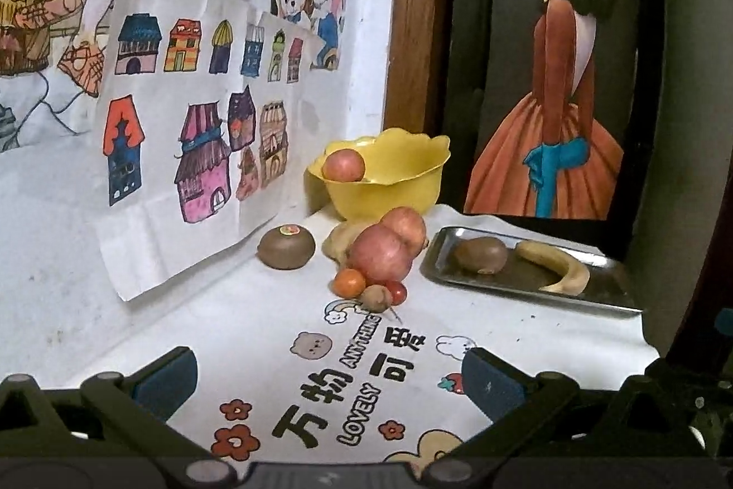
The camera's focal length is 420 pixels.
In the camera image, which way does the gripper travel when it goes straight from the banana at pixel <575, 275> over to the kiwi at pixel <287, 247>: right or left?
left
If tape were laid horizontally from the left edge of the picture, which would it reach only using more tape, the banana or the kiwi?
the banana
Is it false that the metal tray at pixel <606, 290> sits right of the photo's centre?
no
Would the part of the metal tray at pixel <606, 290> be in the half of this photo touching the neighbouring image if the neighbour went on the right?
yes
